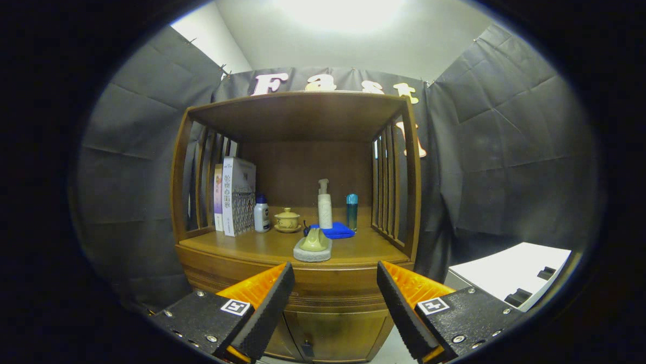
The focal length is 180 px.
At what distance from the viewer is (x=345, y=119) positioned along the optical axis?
0.471 metres

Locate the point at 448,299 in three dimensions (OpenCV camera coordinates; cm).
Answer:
(6.3, 6.9, 5.3)

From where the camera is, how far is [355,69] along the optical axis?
4.272 ft

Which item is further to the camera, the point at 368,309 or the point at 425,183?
the point at 425,183

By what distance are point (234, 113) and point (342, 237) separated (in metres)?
0.494

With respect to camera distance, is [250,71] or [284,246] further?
[250,71]

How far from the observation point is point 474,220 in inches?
26.04

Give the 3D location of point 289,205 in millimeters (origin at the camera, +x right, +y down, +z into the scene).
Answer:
(-126, 99, 660)

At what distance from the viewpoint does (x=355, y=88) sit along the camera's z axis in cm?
126.8

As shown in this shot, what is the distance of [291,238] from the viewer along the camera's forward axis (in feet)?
1.538

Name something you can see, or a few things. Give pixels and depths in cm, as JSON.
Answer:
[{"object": "drawer", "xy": [334, 289], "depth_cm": 28.0}, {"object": "blue cloth", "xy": [338, 230], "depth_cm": 49.8}, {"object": "pump bottle", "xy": [325, 206], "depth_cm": 56.8}, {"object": "white bottle", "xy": [262, 215], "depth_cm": 52.0}, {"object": "wooden cabinet", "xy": [308, 291], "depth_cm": 28.2}, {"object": "lidded cup", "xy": [287, 219], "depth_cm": 52.9}]

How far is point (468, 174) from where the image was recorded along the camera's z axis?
2.475 feet

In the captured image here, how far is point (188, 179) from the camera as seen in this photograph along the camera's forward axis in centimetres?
85.7

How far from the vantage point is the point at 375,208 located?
603mm

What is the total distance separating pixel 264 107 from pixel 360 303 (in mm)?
552

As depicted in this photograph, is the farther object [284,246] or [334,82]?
[334,82]

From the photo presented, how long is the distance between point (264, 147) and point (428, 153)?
1031 millimetres

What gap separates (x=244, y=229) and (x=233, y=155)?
337 mm
